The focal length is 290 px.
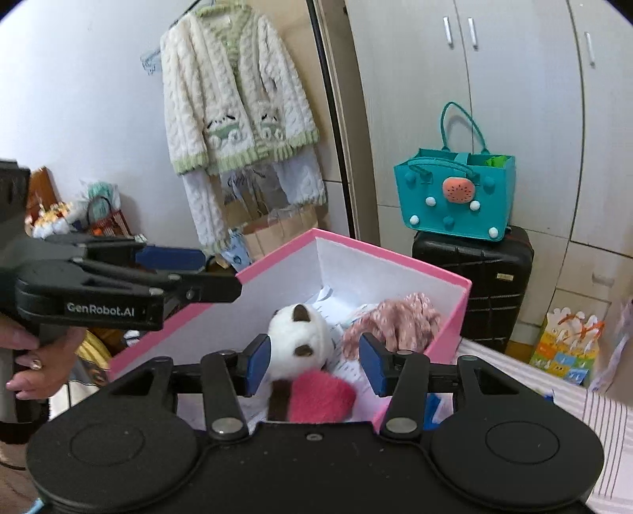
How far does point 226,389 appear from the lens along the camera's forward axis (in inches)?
2.91

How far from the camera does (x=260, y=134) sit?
966mm

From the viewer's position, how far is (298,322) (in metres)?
0.293

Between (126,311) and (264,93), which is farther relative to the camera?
(264,93)

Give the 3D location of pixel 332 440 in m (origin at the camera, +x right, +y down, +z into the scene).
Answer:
(0.004, 0.034, 0.054)

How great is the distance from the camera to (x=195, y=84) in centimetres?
75.9

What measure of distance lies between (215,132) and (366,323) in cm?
90.1

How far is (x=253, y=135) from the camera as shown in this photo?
37.18 inches

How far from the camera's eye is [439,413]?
237 millimetres

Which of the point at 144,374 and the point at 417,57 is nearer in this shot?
the point at 144,374

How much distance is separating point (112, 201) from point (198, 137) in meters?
0.661

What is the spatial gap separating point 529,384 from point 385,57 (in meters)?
0.925

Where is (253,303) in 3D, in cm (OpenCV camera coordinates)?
(-6.9, 3.2, 33.6)

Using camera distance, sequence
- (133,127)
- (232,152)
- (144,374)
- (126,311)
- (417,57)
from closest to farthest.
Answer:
(144,374), (126,311), (417,57), (232,152), (133,127)

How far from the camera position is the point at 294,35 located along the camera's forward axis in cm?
89.7

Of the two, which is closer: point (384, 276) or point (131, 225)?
point (384, 276)

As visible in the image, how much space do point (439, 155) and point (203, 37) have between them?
87.5 centimetres

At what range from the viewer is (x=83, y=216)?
1.006 metres

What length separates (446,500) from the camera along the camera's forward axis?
3.4 centimetres

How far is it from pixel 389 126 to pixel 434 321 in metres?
0.809

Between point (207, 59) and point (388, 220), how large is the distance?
2.877ft

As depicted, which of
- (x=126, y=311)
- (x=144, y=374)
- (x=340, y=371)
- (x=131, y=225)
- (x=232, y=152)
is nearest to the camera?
(x=144, y=374)

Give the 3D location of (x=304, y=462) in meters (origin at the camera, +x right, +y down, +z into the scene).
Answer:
(-0.002, 0.035, 0.047)
